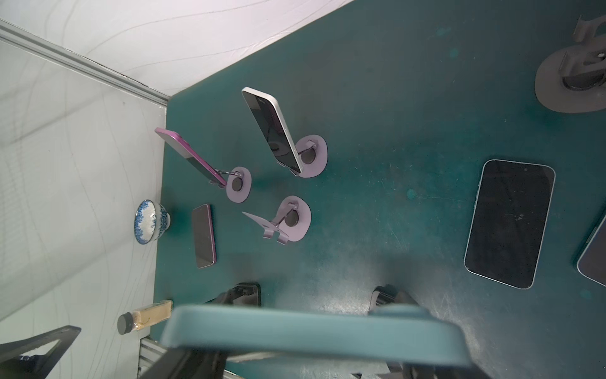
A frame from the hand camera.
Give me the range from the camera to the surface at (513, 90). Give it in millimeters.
About 295 mm from the camera.

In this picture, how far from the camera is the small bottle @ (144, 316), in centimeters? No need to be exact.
53 cm, roughly.

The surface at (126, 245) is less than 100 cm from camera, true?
Yep

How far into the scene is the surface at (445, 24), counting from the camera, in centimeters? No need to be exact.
Roughly 35 cm.

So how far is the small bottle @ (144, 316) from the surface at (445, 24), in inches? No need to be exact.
It comes to 34 in.

